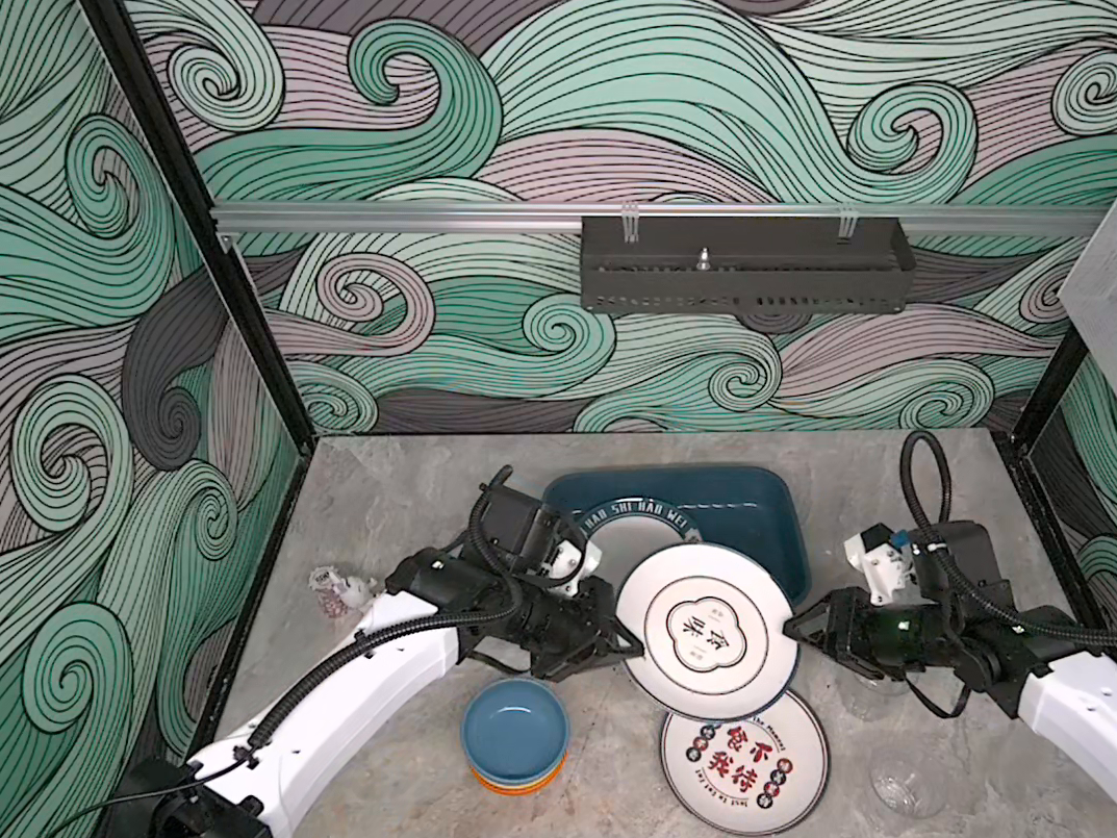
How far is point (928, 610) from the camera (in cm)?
68.0
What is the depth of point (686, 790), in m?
0.864
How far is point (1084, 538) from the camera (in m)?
1.142
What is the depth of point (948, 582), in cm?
64.2
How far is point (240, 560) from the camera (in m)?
1.093
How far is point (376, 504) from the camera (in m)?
1.161
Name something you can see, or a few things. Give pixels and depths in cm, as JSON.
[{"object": "blue shallow bowl", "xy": [514, 733], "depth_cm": 83.2}, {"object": "clear plastic cup", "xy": [903, 786], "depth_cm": 87.3}, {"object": "orange shallow bowl", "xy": [512, 790], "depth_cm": 81.5}]
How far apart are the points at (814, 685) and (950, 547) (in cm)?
38.7
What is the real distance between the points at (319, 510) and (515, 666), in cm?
63.1
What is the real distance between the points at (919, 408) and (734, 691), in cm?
71.6
